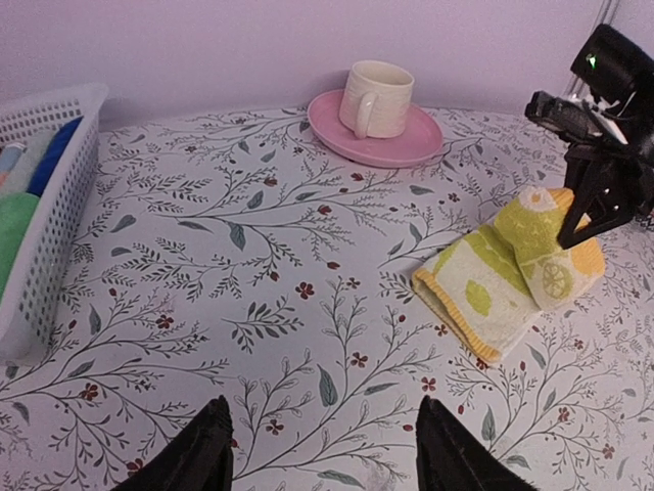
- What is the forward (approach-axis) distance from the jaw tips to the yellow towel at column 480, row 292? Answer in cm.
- 21cm.
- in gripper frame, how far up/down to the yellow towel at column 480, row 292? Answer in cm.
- Down 10cm.
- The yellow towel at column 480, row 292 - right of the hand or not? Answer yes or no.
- Yes.
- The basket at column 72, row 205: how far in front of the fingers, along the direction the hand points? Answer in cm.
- 21cm.
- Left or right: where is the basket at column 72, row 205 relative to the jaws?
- Left.
